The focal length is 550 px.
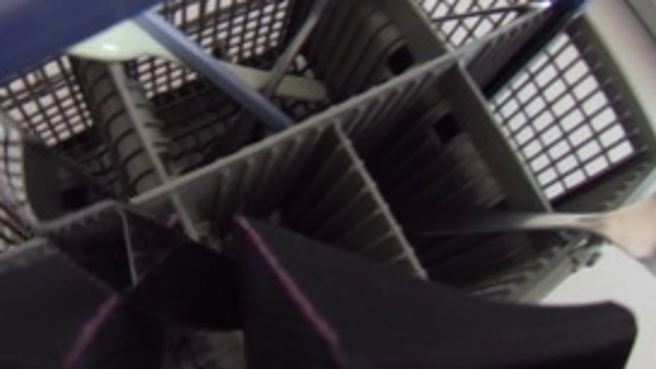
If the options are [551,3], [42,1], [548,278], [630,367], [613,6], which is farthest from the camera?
[613,6]

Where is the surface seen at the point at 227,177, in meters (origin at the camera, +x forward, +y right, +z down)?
(0.143, -0.026, -0.002)

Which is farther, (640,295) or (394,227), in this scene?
(640,295)

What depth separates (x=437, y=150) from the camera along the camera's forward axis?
19.4 centimetres

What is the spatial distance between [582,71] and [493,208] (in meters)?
0.20

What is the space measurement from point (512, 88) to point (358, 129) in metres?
0.10

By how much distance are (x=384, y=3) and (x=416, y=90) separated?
38mm

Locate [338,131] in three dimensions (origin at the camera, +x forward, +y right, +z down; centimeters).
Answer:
(15.5, 0.3, -1.5)

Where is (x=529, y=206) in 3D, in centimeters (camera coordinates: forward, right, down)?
(17.6, 6.8, 0.9)

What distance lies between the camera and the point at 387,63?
196 mm

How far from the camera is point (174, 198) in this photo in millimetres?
135

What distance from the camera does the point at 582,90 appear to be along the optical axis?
328mm

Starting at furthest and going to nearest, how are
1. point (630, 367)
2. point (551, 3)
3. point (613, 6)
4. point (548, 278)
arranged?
point (613, 6) → point (630, 367) → point (551, 3) → point (548, 278)

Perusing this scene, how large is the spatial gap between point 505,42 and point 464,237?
0.07 metres

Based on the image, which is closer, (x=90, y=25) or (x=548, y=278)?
(x=90, y=25)

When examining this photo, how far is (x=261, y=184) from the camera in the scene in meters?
0.17

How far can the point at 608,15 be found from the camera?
361 mm

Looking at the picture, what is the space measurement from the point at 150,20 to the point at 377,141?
9.2 cm

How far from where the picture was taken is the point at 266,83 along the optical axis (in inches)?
7.89

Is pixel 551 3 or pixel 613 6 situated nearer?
pixel 551 3

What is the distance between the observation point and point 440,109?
0.19m

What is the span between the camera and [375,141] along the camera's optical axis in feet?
0.66
